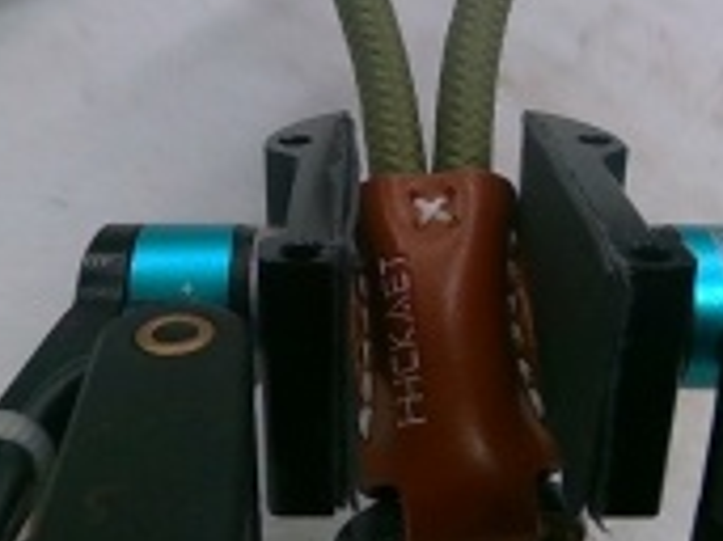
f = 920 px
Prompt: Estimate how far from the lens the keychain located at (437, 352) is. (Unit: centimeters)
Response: 9.2 cm

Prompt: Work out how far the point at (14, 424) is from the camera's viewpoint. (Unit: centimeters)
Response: 7.0 cm

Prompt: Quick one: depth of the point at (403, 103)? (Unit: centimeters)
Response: 10.5 cm

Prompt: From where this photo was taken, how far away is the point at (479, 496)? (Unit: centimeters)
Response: 8.9 cm

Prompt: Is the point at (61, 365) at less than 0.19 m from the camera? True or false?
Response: True

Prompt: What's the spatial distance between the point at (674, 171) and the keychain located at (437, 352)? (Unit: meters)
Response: 0.089 m

